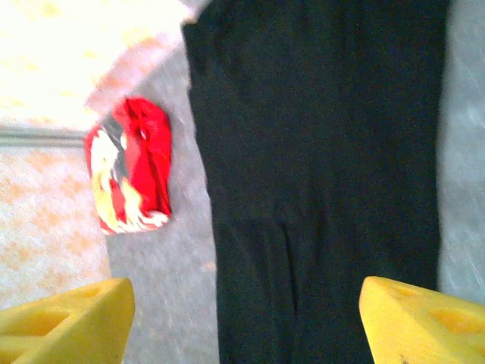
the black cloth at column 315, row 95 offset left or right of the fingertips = 0.063 meters to the right
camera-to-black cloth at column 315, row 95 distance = 0.267 meters
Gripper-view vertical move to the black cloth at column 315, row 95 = up
